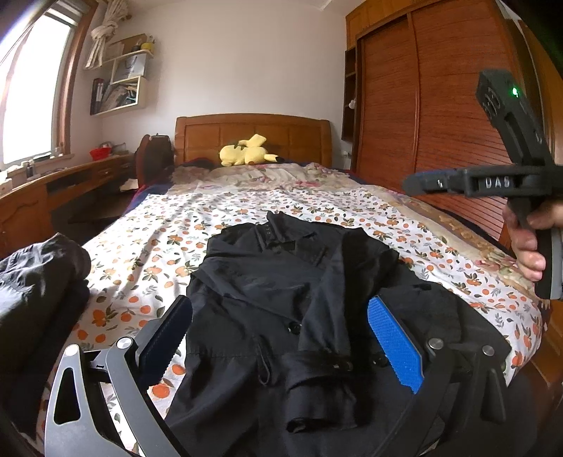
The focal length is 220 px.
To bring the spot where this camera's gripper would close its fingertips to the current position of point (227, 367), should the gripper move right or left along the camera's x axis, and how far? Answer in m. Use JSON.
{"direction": "left", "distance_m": 0.064}

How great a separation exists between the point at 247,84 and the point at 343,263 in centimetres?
203.2

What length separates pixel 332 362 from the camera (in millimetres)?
195

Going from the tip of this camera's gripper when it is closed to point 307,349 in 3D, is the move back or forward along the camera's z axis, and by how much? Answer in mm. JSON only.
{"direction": "forward", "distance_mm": 106}

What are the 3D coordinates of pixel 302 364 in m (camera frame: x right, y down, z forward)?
(0.022, 0.127, 0.189)

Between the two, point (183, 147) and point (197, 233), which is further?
point (183, 147)

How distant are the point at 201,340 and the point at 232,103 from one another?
2070mm

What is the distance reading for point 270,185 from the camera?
1283mm

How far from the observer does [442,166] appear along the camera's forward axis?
0.868 m

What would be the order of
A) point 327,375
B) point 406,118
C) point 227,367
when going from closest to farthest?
point 327,375
point 227,367
point 406,118

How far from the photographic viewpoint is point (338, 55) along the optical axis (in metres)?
1.672

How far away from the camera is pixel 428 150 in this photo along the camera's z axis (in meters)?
0.950

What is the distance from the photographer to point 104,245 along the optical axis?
1.646ft

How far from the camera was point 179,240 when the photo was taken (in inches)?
21.93

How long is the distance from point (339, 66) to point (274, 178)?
5.189ft

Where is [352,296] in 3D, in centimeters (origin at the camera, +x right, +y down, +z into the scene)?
(11.4, 9.4, 31.9)

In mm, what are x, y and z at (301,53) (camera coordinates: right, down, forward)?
(211, -1871, 1619)

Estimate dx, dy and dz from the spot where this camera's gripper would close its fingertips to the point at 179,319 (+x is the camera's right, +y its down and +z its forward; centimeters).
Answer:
(-4.9, 0.6, -3.9)

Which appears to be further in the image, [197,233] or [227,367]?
[197,233]

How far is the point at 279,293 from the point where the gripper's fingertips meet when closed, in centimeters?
24.1

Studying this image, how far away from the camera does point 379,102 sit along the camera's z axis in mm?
1309

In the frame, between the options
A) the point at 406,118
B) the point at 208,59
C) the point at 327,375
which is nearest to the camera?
the point at 327,375

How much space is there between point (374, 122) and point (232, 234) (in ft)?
4.976

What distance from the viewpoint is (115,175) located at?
4.330 feet

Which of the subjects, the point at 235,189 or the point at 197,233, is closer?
the point at 197,233

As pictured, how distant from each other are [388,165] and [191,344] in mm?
1554

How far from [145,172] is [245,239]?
1.002 meters
